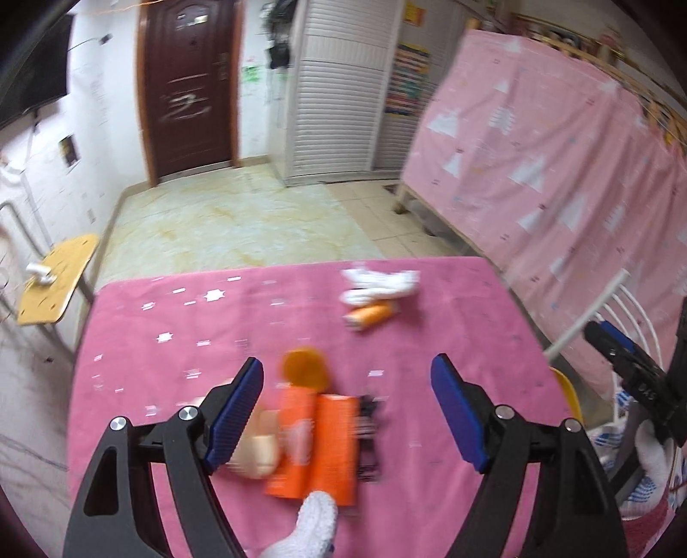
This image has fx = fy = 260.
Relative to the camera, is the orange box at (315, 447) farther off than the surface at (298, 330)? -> No.
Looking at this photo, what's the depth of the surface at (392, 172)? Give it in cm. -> 230.1 centimetres.
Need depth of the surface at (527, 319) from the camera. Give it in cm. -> 116.9 centimetres.
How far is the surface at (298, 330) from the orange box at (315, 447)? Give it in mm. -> 121 millimetres.
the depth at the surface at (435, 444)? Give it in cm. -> 20.1 centimetres.
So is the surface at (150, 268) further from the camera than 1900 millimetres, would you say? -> No.
